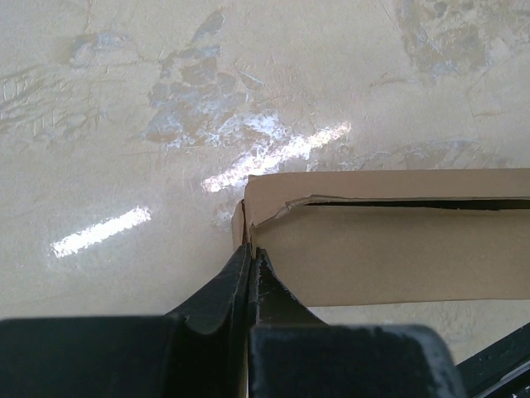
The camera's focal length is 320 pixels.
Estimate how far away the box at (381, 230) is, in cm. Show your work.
True span ≈ 6.7 cm
Edge pixels: (380, 171), (384, 303)
Span in the image = √((384 - 380)² + (303 - 171)²) = 132 px
Distance from the camera = focal length · true span / span in the image = 320 · 6.7 / 132 = 16.2 cm
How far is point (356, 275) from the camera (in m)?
0.16
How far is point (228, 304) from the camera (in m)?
0.08
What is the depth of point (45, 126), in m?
0.23
